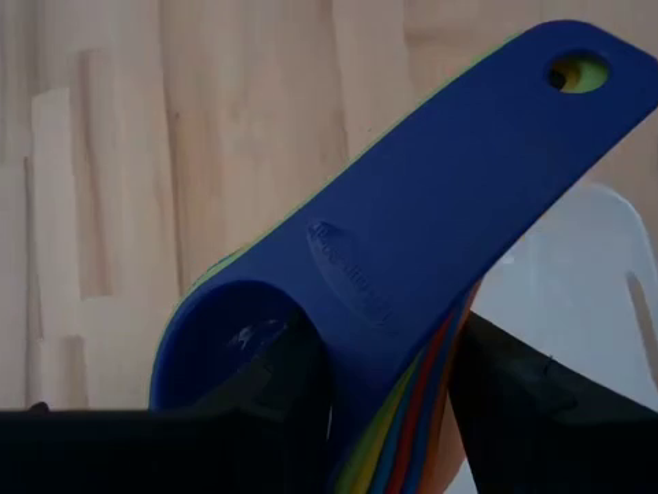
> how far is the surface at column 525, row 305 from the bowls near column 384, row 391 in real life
0.206 m.
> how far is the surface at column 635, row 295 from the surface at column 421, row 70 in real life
0.184 m.
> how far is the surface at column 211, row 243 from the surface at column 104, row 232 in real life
0.098 m.
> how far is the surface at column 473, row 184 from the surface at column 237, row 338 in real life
0.066 m.
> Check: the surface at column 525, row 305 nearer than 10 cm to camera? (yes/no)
No.
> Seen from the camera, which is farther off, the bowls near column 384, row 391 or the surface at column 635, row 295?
The surface at column 635, row 295.
